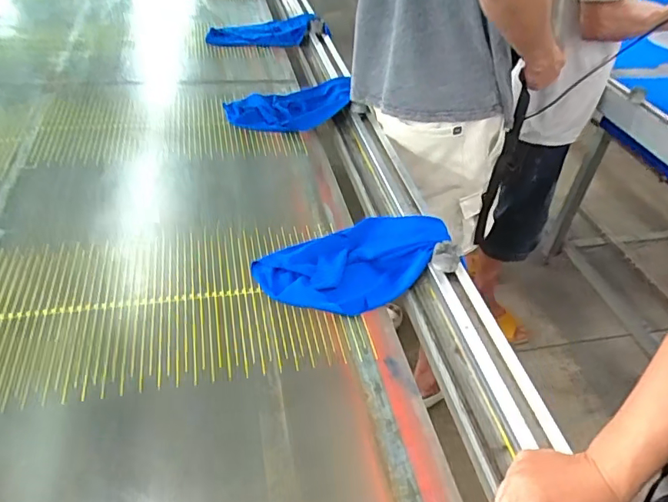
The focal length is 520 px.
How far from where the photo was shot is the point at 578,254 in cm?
197.9

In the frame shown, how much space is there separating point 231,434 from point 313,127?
0.662 metres

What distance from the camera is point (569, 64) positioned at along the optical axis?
119.7 cm

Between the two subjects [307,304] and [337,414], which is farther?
[307,304]

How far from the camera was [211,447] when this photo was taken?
541 mm

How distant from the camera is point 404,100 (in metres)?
0.939

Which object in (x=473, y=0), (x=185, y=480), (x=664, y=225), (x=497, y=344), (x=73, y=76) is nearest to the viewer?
(x=185, y=480)

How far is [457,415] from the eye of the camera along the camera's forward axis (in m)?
0.625

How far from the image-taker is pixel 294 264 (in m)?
0.747

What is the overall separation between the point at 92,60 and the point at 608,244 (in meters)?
1.865

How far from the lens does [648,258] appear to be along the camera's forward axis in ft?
6.507

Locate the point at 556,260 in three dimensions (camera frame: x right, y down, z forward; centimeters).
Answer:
(85.6, 3.6, 197.0)

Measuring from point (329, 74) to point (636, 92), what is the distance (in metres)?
0.763

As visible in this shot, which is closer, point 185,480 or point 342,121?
point 185,480

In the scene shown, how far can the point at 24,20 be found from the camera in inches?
54.72

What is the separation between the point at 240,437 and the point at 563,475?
1.052 ft

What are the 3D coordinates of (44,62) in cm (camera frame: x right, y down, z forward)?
(-70.2, -45.6, 127.0)

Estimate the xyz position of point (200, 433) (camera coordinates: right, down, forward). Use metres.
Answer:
(-0.142, 0.195, 0.550)

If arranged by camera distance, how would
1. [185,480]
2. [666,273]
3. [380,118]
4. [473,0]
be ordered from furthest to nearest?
[666,273] → [380,118] → [473,0] → [185,480]

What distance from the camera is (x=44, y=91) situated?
1.138 metres

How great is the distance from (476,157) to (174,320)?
0.659 metres

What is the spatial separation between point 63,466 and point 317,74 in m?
1.163

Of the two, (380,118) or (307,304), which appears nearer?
(307,304)
